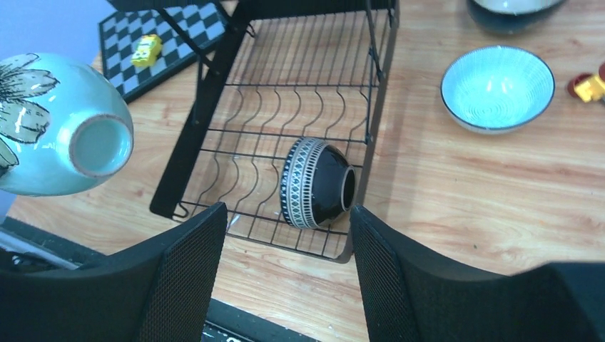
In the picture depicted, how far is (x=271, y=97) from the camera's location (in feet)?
1.73

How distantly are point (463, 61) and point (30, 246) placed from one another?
814 millimetres

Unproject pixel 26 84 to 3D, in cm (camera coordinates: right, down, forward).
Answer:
(-18.8, -5.8, 20.9)

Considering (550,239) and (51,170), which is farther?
(550,239)

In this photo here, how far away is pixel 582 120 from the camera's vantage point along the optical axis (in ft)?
1.17

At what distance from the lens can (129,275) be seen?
6.5 centimetres

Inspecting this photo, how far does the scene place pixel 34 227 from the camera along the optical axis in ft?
2.01

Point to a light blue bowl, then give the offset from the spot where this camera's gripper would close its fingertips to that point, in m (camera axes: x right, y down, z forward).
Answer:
(498, 87), offset (0.252, -0.121, 0.228)

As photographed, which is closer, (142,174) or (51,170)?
(51,170)

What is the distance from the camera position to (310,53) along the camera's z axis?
535 millimetres

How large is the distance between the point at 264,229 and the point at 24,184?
0.28 metres

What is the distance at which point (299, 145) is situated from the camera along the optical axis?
343 millimetres

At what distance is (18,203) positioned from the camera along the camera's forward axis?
25.95 inches

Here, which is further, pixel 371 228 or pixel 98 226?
pixel 98 226

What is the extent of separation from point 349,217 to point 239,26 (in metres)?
0.40

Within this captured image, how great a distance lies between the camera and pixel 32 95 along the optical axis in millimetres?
208

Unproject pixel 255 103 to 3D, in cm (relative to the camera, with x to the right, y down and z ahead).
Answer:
(-7.8, -11.4, 53.5)

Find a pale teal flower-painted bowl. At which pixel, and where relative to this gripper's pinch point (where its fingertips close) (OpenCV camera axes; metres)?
[60, 135], offset (-0.161, -0.043, 0.062)

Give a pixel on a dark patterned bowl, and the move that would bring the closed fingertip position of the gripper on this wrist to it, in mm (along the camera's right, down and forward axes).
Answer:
(314, 183), offset (21, -5, 172)

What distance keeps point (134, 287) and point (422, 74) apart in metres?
0.47
